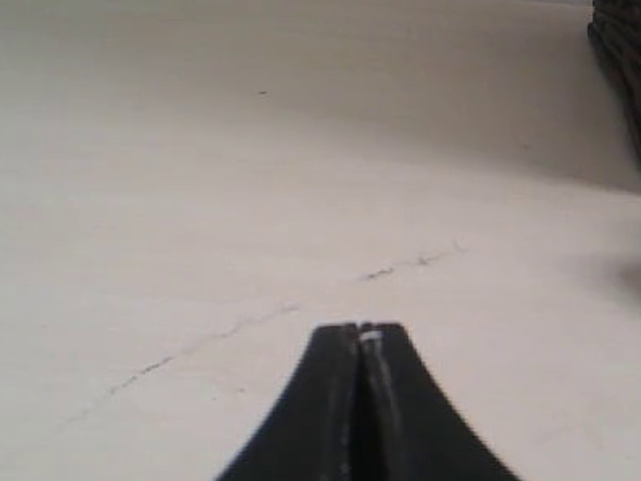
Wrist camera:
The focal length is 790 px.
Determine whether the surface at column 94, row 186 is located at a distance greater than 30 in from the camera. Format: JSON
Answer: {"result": false}
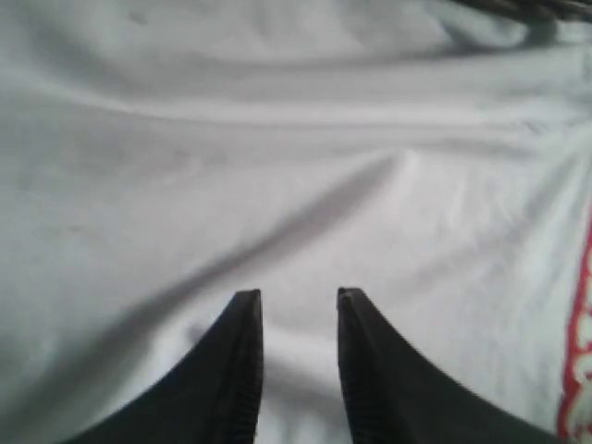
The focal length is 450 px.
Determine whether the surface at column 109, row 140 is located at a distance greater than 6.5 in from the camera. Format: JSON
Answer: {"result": false}
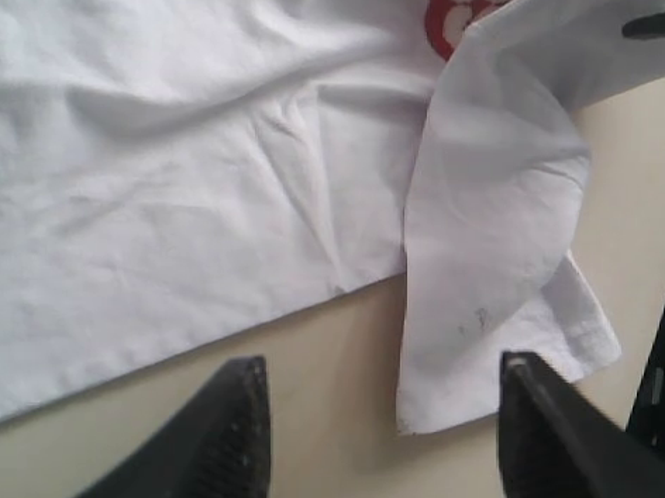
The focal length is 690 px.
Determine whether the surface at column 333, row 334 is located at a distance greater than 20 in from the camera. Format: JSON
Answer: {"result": false}
